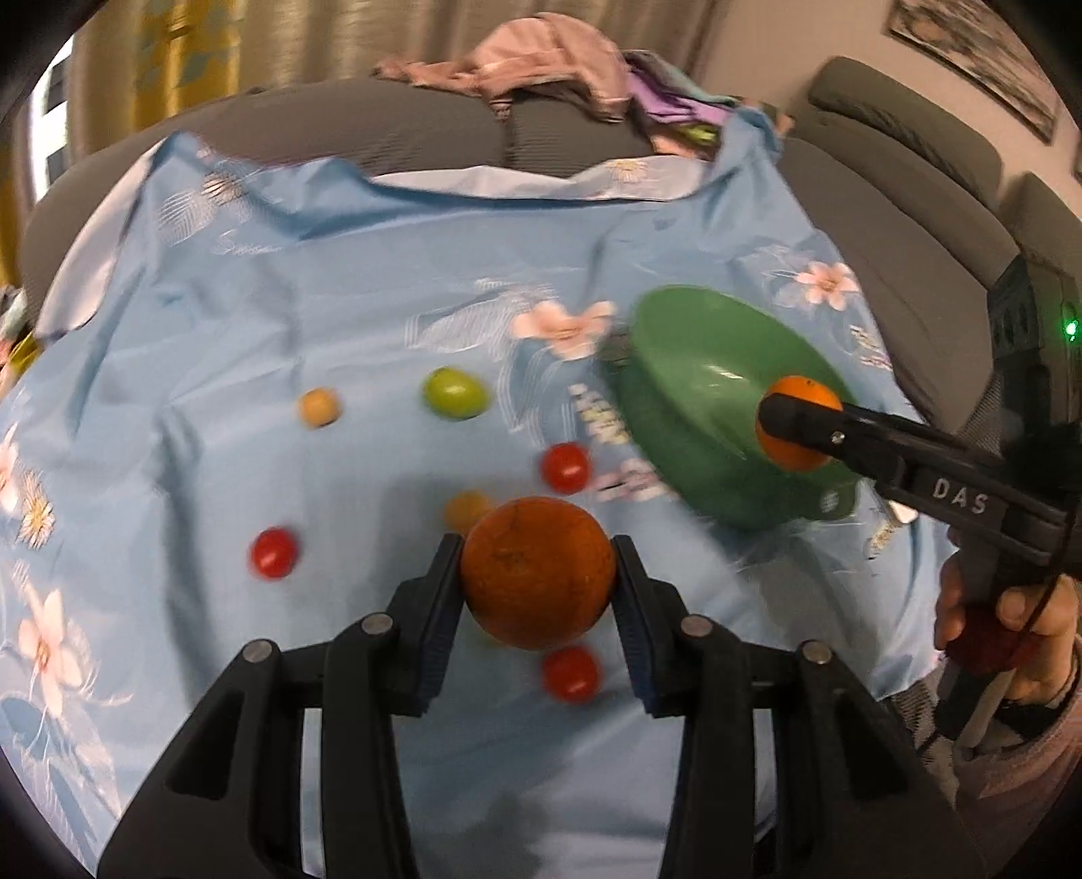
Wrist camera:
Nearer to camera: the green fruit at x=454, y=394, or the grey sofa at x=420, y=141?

the green fruit

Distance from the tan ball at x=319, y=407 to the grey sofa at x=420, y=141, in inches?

about 16.2 in

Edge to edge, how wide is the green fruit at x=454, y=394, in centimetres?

about 4.5 cm

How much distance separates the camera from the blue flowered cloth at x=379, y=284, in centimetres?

about 34.8 cm

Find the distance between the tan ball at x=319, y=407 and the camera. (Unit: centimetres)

about 23.5 cm

